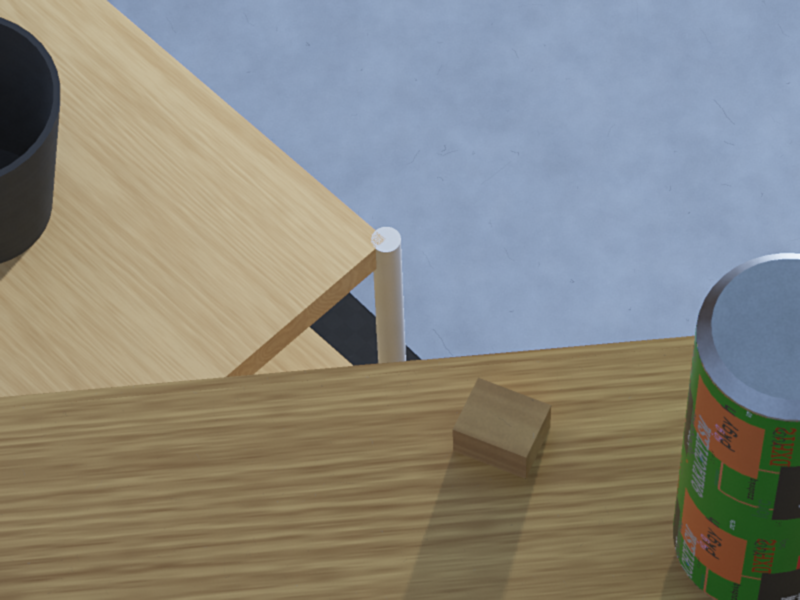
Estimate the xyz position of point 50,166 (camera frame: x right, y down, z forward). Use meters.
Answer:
(-0.149, -0.057, 1.370)

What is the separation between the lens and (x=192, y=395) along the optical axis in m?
1.035

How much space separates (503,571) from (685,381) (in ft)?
0.293

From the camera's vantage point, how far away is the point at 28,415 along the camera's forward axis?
1033mm

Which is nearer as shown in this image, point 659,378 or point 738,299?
point 738,299

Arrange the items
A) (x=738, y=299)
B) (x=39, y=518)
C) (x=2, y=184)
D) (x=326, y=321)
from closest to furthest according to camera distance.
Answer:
1. (x=738, y=299)
2. (x=39, y=518)
3. (x=2, y=184)
4. (x=326, y=321)

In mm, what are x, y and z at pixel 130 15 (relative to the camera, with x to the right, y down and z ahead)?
(-223, -236, 2673)

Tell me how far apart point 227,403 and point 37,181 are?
0.353 m

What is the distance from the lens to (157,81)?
1.454 m

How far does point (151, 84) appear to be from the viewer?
1454 mm

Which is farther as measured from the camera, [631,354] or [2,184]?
[2,184]

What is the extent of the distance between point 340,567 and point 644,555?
0.095 metres

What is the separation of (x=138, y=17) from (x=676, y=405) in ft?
5.550

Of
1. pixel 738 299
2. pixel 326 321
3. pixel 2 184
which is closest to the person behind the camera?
pixel 738 299

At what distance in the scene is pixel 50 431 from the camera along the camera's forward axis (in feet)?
3.378

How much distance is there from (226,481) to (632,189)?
158.2cm

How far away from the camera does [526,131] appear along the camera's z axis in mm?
2607

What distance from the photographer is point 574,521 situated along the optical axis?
3.312 ft

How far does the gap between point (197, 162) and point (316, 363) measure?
0.519 ft

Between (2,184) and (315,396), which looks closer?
(315,396)

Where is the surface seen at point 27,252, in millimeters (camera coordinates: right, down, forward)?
(-163, -21, 1411)

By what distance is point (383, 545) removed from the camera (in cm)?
100.7

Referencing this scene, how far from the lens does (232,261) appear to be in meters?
1.406
